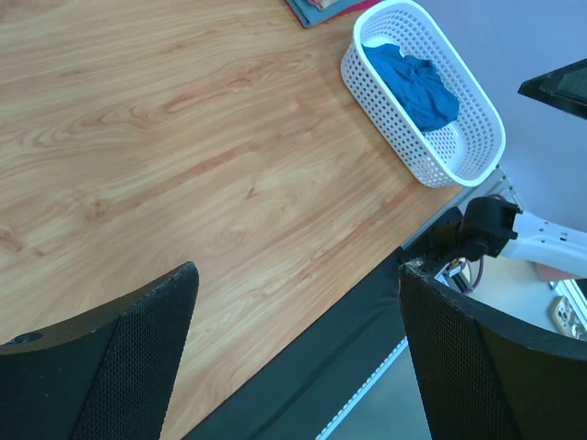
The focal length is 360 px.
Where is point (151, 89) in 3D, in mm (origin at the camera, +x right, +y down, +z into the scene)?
(-201, -181, 483)

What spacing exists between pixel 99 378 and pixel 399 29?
0.797 metres

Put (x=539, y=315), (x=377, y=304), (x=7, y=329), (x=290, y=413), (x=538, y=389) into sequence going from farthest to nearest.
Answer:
(x=539, y=315) > (x=377, y=304) > (x=290, y=413) > (x=7, y=329) > (x=538, y=389)

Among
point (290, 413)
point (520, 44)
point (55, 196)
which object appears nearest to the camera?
point (55, 196)

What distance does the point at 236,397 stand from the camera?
1.428ft

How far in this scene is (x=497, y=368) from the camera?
2.93 inches

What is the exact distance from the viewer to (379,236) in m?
0.606

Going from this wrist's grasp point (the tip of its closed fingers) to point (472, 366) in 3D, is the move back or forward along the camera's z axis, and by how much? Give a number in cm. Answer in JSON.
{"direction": "back", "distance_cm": 6.4}

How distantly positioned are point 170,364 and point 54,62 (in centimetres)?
47.5

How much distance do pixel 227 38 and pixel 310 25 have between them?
16.0 centimetres

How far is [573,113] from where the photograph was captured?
380mm

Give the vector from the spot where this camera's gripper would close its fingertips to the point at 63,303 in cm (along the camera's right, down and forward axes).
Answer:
(-25.2, 6.7, 23.1)

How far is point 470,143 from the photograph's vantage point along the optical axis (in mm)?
747

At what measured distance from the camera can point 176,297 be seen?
12.2 cm

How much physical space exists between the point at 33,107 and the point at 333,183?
1.350 ft

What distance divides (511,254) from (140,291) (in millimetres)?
560

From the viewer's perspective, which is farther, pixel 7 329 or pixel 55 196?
pixel 55 196

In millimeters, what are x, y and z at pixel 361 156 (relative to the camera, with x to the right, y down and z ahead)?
(110, -117, 632)

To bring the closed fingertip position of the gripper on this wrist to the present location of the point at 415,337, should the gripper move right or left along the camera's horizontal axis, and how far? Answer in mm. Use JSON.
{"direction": "right", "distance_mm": 42}

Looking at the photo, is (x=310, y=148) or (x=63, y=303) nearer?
(x=63, y=303)

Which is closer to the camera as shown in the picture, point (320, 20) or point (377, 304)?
point (377, 304)

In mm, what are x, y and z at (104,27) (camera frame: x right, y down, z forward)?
(-262, -261, 473)

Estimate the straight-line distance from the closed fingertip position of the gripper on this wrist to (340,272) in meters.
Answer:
0.413

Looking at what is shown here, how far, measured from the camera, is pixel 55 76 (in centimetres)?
43.1

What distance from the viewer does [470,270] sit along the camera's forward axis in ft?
2.227

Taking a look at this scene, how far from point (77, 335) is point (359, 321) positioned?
0.504m

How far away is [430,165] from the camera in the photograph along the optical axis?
610 millimetres
